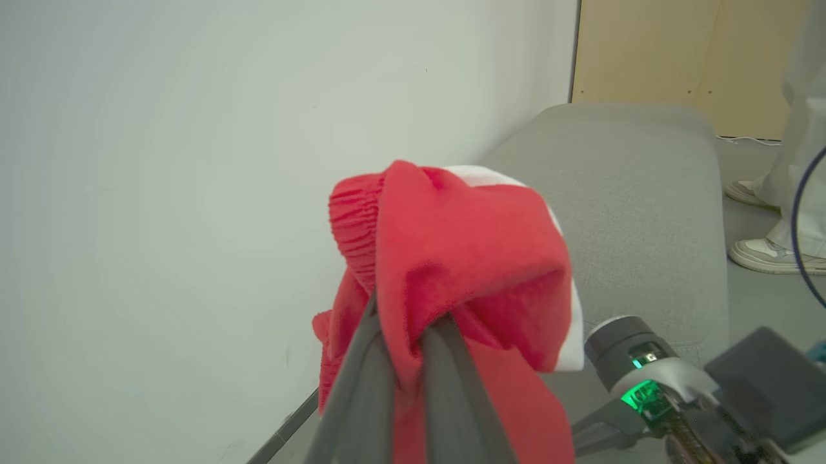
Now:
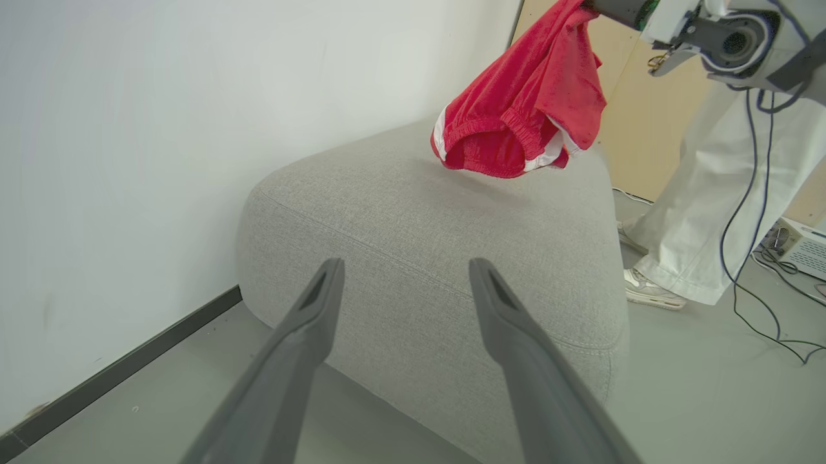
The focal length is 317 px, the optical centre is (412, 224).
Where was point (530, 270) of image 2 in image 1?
[616, 287]
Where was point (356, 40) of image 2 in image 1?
[433, 112]
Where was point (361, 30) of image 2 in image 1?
[435, 103]
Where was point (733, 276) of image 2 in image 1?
out of view
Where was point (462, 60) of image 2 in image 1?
[527, 71]
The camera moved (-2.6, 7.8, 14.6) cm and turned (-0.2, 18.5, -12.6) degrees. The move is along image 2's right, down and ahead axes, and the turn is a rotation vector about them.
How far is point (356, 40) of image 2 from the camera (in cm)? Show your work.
In image 1: (433, 112)
Lens distortion: small
With the camera's turn undone = (433, 112) rotated by (0.2, -18.5, 12.6) degrees = (355, 105)
Disparity in y = 105 - 40 = 65 px
Pixels from centre = 105 - 224 = -119 px
Depth = (focal length × move down - pixels from centre × move ahead) / disparity = (317 × 7.8 - (-119) × 14.6) / 65 = (2472.6 - (-1737.4)) / 65 = 4210 / 65 = 64.8 cm
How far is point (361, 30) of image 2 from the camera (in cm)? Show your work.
In image 1: (435, 103)
Lens distortion: small
With the camera's turn undone = (435, 103) rotated by (0.2, -18.5, 12.6) degrees = (359, 97)
Disparity in y = 97 - 30 = 67 px
Pixels from centre = 97 - 224 = -127 px
Depth = (focal length × move down - pixels from centre × move ahead) / disparity = (317 × 7.8 - (-127) × 14.6) / 67 = (2472.6 - (-1854.2)) / 67 = 4326.8 / 67 = 64.6 cm
